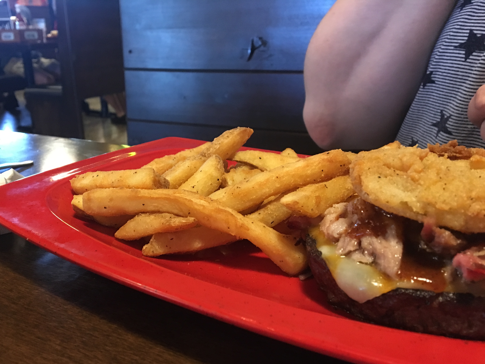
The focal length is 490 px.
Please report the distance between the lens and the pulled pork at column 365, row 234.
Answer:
~20.5 cm.
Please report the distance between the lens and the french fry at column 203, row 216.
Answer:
~22.1 cm.
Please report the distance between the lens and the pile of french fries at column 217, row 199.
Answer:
~23.5 cm.
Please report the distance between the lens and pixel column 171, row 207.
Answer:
~23.0 cm.
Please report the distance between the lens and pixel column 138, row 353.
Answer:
~20.3 cm.
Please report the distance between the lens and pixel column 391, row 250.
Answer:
~19.9 cm.
